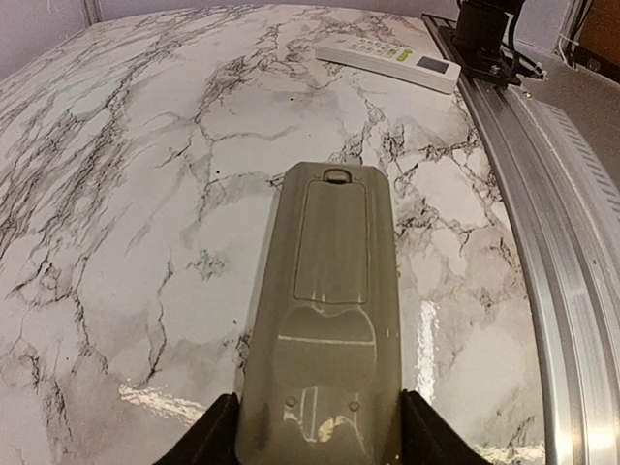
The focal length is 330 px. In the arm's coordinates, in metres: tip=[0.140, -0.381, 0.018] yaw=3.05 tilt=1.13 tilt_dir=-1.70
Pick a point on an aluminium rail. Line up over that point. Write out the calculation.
Aluminium rail: pixel (552, 243)
Where the gripper would land: (319, 409)
Error right in the image ~ 0.132 m
Error up in the image ~ 0.074 m
Image right, in the arm's axes = (cos(yaw), sin(yaw)) = (cos(3.05), sin(3.05)) = (-0.996, 0.091)
Image up, in the arm's axes = (-sin(yaw), cos(yaw)) = (-0.091, -0.996)
Move = error right * image right + error up * image up = 0.132 * (-0.996, 0.091) + 0.074 * (-0.091, -0.996) = (-0.138, -0.062) m
Target = tip + move = (0.140, -0.381) + (-0.138, -0.062) = (0.002, -0.443) m
Distance to move = sqrt((-0.138)**2 + (-0.062)**2) = 0.151 m
Lined up to begin with (within 0.02 m)? 0.151 >= 0.02, so no
